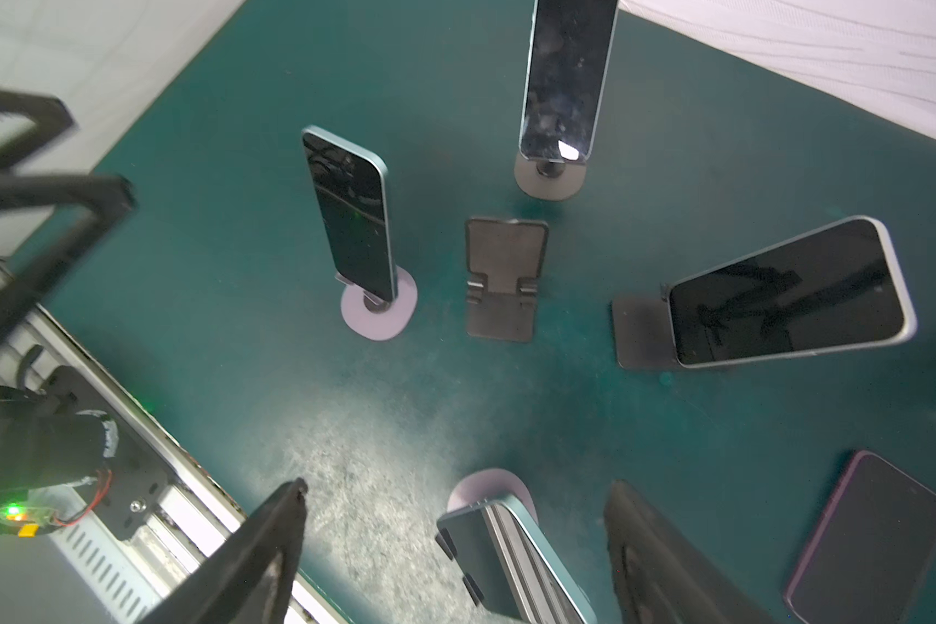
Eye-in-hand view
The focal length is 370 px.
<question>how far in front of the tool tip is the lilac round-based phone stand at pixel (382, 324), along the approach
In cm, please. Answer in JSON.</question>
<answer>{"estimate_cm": 29}</answer>
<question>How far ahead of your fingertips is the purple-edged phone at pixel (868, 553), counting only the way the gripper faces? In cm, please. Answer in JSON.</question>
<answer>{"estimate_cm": 12}</answer>
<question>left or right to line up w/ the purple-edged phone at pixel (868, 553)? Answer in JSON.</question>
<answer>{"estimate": "right"}</answer>
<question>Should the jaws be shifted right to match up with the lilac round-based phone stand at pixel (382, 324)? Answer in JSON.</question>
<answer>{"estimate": false}</answer>
